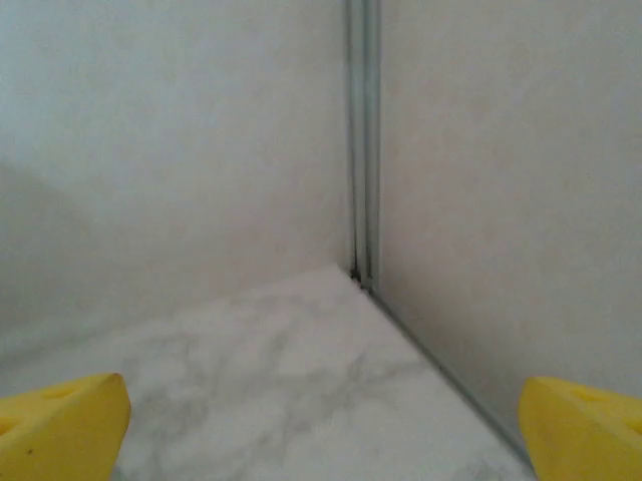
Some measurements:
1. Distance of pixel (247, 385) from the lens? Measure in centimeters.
approx. 42.5 centimeters
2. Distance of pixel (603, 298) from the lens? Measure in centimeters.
approx. 27.6 centimeters
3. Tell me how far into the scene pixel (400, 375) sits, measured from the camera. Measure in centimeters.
approx. 42.3 centimeters
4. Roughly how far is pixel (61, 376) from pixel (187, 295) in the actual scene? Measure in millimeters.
approx. 166 millimeters
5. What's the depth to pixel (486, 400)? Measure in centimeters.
approx. 40.5 centimeters
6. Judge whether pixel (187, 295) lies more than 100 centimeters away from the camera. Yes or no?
no
